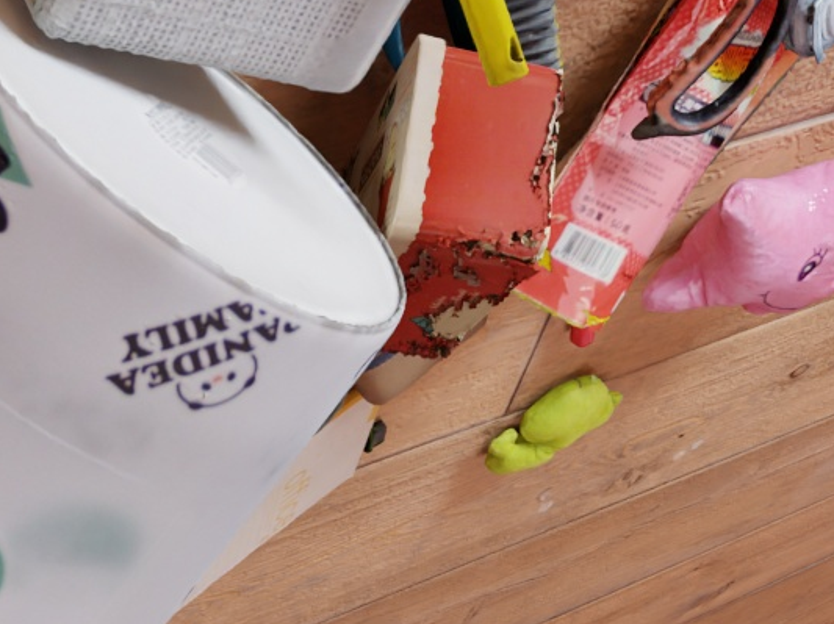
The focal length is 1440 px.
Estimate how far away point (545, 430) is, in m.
0.999
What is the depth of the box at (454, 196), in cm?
60.4
